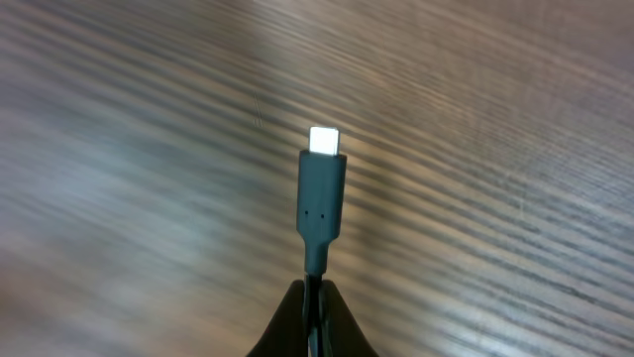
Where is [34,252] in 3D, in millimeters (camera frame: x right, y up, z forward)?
(-127, -34, 144)

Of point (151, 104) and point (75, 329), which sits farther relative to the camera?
point (75, 329)

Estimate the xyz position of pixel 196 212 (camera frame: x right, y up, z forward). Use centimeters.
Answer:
(-4.6, -1.4, 12.7)

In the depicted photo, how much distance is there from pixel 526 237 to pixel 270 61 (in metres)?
0.106

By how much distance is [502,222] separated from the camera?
110 millimetres

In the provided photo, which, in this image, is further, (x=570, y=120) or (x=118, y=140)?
(x=118, y=140)

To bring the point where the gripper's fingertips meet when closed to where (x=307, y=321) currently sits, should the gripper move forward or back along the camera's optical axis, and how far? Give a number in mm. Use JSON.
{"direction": "back", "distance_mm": 17}

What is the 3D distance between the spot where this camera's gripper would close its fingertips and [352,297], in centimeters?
3.6

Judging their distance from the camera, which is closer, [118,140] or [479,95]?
[479,95]

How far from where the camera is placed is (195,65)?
0.373ft

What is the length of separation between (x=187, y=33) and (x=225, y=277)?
9.4 centimetres

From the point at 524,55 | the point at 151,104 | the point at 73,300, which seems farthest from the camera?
the point at 73,300

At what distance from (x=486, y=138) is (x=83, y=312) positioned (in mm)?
186

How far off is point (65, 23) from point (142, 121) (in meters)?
0.044

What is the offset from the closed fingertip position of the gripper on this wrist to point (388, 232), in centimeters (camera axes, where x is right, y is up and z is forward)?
(2.7, 1.5, 2.2)

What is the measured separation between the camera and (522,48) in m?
0.097

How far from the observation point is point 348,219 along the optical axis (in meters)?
0.118

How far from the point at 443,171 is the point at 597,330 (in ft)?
0.263

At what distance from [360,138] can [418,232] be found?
4.0 cm

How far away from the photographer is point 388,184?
4.44 inches

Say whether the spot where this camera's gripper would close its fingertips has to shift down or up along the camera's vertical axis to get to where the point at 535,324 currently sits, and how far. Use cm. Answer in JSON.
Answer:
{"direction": "down", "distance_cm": 1.9}

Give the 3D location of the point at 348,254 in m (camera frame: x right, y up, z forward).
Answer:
(0.013, -0.029, 0.121)

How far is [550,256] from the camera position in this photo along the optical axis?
110mm

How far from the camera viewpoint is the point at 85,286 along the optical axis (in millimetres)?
144

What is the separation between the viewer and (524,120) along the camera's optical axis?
10.2cm

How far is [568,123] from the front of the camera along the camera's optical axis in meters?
0.100

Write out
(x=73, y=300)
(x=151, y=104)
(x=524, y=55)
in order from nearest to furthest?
(x=524, y=55) < (x=151, y=104) < (x=73, y=300)
